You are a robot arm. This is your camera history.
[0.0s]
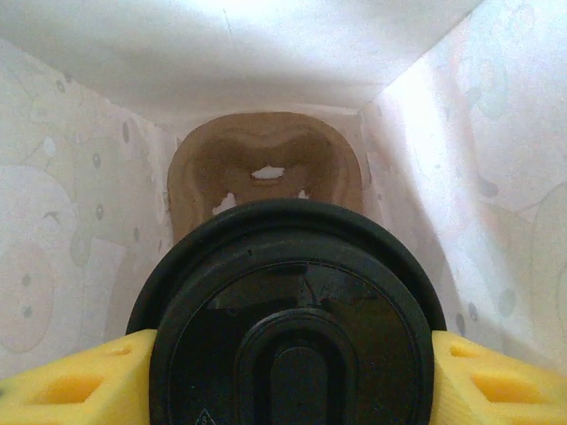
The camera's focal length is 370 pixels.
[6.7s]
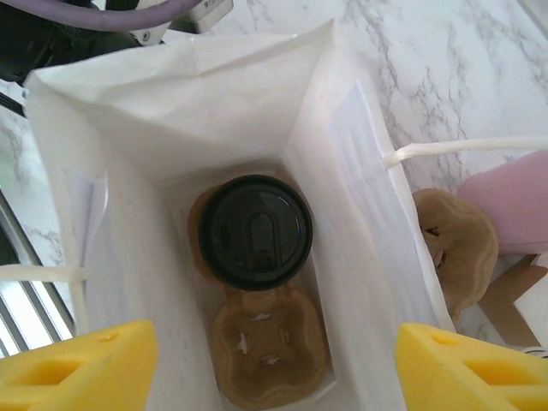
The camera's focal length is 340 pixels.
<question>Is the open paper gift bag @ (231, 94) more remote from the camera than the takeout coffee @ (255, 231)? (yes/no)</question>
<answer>No</answer>
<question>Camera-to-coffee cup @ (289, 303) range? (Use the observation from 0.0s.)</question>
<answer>Depth: 83 mm.</answer>
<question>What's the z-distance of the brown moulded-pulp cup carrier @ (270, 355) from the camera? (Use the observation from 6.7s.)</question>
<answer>About 347 mm from the camera.</answer>
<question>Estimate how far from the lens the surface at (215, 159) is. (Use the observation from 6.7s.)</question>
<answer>Somewhere near 244 mm.</answer>
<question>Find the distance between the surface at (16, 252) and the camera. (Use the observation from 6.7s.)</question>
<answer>The camera is 352 mm from the surface at (16, 252).</answer>
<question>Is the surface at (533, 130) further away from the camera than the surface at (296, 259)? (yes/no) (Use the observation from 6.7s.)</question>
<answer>Yes</answer>
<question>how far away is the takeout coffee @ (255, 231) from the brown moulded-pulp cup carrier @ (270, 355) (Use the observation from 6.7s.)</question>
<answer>They're about 170 mm apart.</answer>
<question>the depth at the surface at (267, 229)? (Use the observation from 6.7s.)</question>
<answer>Depth: 247 mm.</answer>
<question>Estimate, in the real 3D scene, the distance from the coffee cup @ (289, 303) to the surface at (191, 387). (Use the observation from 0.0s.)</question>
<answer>It's about 28 mm.</answer>
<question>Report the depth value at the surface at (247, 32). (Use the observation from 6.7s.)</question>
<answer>Its depth is about 427 mm.</answer>
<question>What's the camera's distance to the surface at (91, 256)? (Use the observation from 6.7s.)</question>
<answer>About 122 mm from the camera.</answer>
